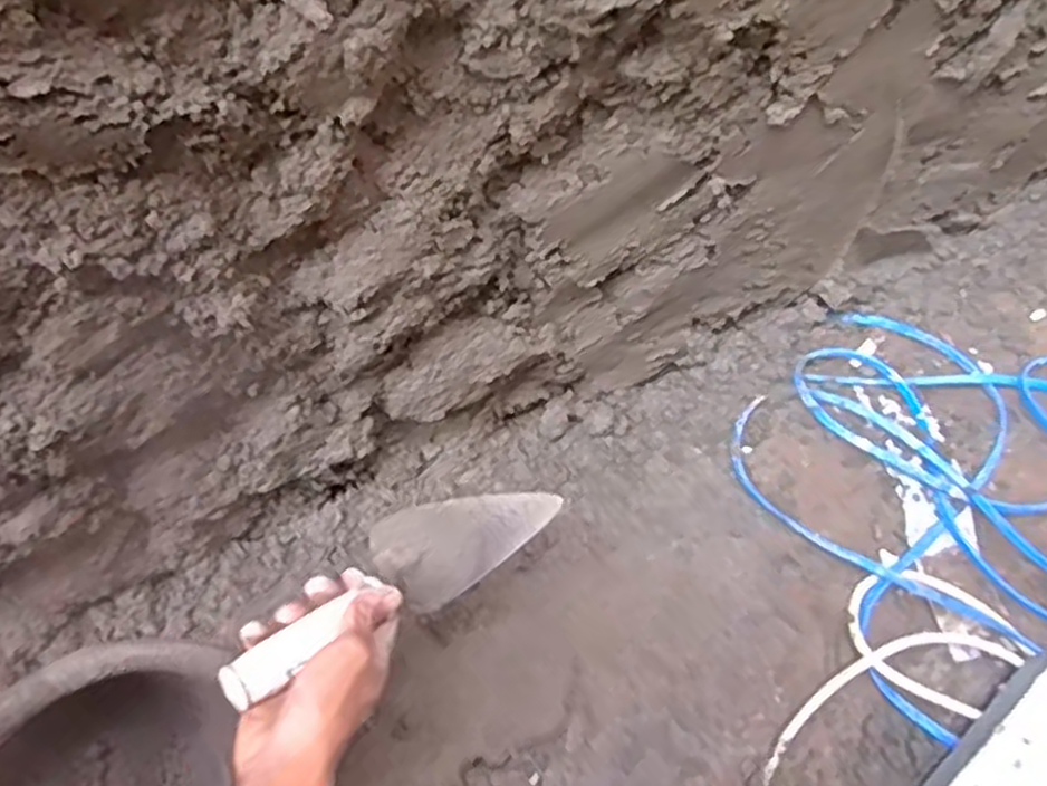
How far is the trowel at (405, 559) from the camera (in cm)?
58.1
